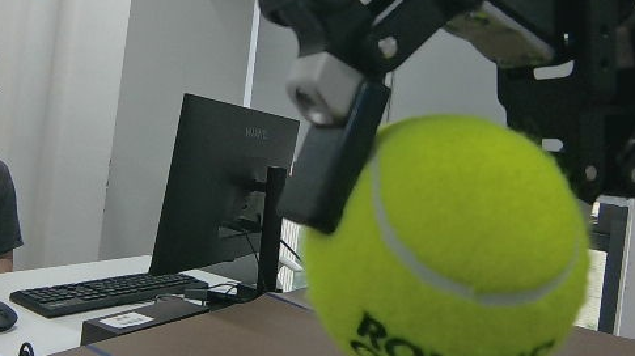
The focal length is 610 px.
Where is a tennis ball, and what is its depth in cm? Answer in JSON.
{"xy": [447, 280], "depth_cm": 12.6}
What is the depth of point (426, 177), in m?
0.133
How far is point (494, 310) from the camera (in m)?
0.127
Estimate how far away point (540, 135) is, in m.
0.193
